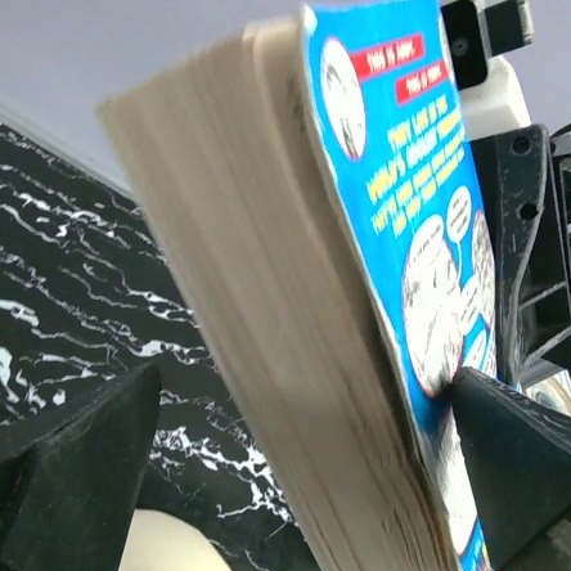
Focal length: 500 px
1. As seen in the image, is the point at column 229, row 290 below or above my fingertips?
above
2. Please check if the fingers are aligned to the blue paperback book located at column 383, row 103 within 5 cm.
no
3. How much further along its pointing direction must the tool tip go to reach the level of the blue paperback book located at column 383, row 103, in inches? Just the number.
1.3
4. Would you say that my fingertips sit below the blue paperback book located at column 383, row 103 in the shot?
yes
